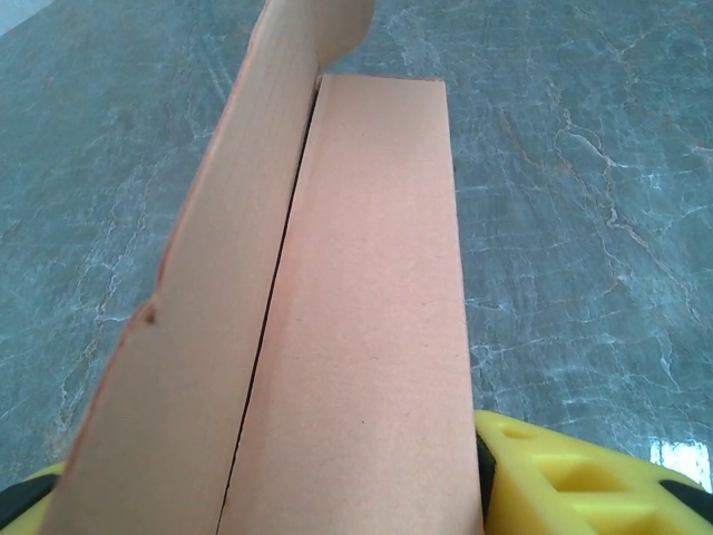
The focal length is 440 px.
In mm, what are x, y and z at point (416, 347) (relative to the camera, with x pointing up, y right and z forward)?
(-14, 12, 80)

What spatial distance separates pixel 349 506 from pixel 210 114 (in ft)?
1.025

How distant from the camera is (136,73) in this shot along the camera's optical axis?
1.212 ft

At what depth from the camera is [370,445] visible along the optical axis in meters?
0.070

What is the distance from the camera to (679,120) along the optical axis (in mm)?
266

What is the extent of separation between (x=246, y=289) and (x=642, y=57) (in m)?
0.360

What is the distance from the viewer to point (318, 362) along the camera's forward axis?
78mm

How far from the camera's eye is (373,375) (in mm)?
77

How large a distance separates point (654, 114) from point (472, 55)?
13.3 centimetres

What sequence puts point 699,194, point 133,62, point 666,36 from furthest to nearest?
point 133,62
point 666,36
point 699,194

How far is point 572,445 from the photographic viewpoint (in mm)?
73

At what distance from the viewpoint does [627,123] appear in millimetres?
269

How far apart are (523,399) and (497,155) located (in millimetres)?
150

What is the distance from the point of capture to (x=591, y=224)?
22.5 centimetres

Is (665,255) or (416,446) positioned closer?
(416,446)

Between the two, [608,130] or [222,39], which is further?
[222,39]

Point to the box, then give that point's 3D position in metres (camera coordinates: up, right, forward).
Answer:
[357,336], at (-0.013, 0.001, 0.081)

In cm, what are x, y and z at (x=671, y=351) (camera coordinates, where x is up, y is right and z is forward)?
(-3.5, 13.3, 18.1)
